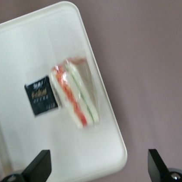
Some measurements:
<question>Which way and how far, horizontally and vertically, to line the fingers up with the tray at <10, 46>?</question>
<answer>22.1 cm to the left and 13.1 cm up, then it's aligned.</answer>
<question>How much does the wrist need to advance for the fingertips to be even with the tray at <10, 46>?</question>
<answer>Roughly 23.8 cm.</answer>
